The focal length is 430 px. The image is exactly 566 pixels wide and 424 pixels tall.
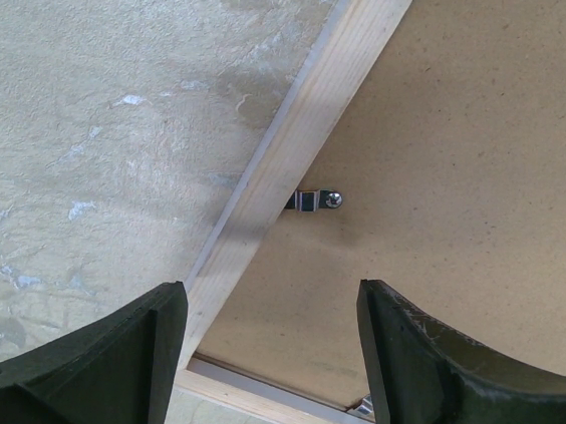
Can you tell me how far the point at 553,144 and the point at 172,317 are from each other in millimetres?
140

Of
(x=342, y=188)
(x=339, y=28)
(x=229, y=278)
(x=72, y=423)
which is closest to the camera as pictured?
(x=72, y=423)

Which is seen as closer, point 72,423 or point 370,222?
point 72,423

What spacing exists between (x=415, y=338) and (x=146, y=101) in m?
0.116

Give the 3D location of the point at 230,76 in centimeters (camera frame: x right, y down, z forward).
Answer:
(-1.8, -4.5, 14.5)

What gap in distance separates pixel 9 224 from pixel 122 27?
9.4 centimetres

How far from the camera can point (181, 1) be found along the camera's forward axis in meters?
0.134

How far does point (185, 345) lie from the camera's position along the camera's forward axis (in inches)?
7.43

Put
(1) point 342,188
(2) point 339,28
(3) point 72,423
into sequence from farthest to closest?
(1) point 342,188
(2) point 339,28
(3) point 72,423

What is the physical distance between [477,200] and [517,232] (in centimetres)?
2.3

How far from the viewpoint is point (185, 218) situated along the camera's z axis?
172mm

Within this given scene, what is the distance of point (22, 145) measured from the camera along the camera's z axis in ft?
0.521

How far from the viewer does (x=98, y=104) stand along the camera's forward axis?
0.494ft

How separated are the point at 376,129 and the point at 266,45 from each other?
46mm

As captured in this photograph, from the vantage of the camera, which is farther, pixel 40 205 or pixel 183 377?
pixel 183 377

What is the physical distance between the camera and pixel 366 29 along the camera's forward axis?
0.136m

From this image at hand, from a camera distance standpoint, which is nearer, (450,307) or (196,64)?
(196,64)

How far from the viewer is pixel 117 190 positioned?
0.547 ft

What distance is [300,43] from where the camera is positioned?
13.9 cm

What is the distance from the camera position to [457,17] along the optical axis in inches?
5.07

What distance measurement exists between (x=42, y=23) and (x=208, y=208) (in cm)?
8.2

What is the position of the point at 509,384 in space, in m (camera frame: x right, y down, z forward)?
(0.034, 0.026, 0.063)

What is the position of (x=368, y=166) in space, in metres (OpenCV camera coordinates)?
(0.030, -0.016, 0.153)
